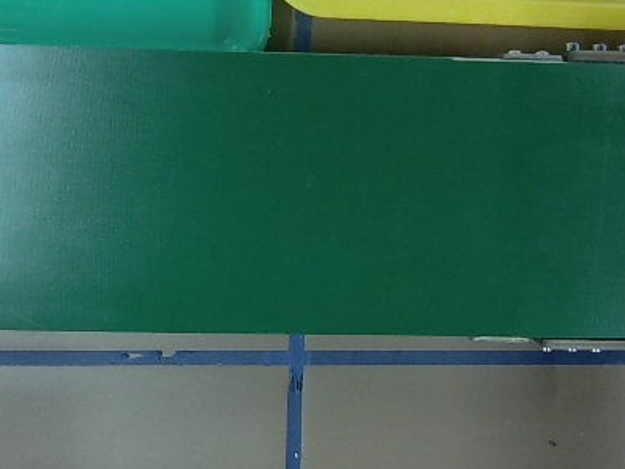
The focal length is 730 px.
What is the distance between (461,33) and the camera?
0.453 m

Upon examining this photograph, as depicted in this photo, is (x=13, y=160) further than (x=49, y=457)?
No

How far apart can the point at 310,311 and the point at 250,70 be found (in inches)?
5.17

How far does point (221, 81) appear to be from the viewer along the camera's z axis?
1.252 feet

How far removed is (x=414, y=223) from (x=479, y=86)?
0.258ft

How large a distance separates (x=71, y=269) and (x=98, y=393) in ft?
0.383

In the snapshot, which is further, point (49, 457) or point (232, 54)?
point (49, 457)

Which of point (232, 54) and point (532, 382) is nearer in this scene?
point (232, 54)

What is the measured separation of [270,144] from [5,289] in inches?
6.37

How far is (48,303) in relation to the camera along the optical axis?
1.282ft

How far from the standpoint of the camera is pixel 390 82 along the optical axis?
1.269 feet

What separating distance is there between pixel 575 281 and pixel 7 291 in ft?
1.015

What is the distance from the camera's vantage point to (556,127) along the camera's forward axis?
0.396 meters

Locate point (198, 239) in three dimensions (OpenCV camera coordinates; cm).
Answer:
(-6.1, 0.3, 39.1)

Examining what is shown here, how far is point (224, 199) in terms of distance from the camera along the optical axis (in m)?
0.390

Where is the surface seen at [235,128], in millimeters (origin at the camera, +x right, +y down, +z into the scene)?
(-40, -55, 386)

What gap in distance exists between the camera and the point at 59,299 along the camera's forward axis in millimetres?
391

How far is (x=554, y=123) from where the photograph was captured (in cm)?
39.6

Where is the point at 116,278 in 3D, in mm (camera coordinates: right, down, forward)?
(-105, 24, 391)

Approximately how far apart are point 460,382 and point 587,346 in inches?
3.77

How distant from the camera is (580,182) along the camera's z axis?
40.1cm
